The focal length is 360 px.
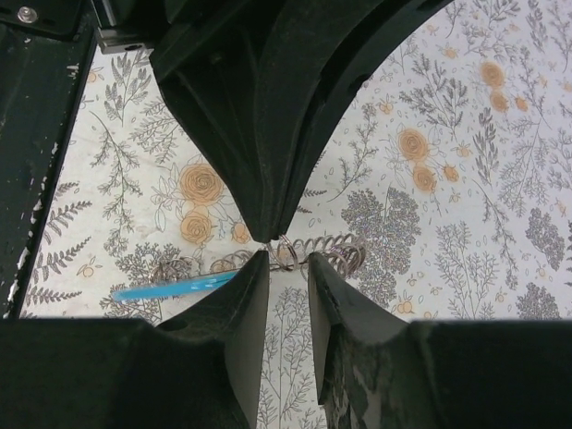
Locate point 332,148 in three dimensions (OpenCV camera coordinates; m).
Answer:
(0.047, -0.068, 0.372)

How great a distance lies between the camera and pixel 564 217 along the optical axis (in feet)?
1.441

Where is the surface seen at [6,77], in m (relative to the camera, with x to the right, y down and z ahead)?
(-0.232, -0.114, 0.300)

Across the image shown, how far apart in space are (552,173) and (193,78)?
0.496 meters

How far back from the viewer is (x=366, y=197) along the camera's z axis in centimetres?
36.7

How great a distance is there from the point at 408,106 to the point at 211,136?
33.0cm

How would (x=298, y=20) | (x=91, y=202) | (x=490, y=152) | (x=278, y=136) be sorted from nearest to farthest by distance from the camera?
(x=298, y=20)
(x=278, y=136)
(x=91, y=202)
(x=490, y=152)

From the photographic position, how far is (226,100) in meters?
0.130

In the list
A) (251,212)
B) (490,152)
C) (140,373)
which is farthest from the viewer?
(490,152)

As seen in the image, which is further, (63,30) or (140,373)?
(63,30)

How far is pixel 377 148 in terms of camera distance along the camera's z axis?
1.272 ft

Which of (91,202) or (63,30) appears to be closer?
(91,202)

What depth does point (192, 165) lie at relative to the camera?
0.327 meters

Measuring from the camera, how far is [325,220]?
0.348 meters

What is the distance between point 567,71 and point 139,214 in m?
0.613

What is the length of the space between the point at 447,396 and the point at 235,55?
111 mm

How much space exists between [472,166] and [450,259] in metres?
0.120

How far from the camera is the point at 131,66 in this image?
13.20 inches

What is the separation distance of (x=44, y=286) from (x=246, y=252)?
0.156m

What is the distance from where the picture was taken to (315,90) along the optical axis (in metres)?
0.105

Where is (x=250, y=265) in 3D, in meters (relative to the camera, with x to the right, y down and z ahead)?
(-0.012, 0.018, 0.125)

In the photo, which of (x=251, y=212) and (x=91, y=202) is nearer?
(x=251, y=212)

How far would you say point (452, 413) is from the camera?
0.095 feet
